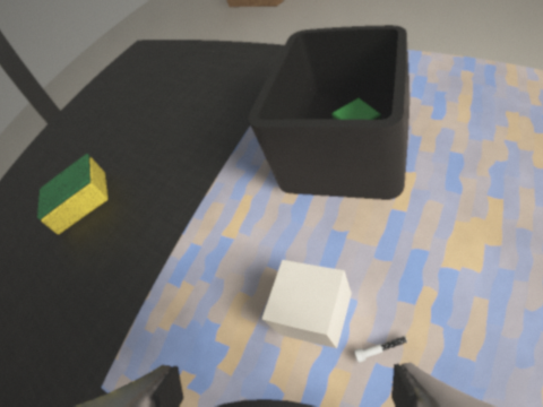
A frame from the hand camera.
1. am i right that the spot at pixel (111, 319) is further from camera than the sponge located at (71, 195)
No
2. Compared with the block located at (308, 303), is the bin located at (324, 87) farther from the camera?
Yes
3. Please report the distance between the lens and the bolt located at (378, 348). Reply in plain English.
As far as I can tell, the bolt located at (378, 348) is 21.2 cm from the camera.
4. What distance separates the spot at pixel (351, 190) from the camera? Reply in plain English.
Looking through the camera, the spot at pixel (351, 190) is about 28.8 cm away.
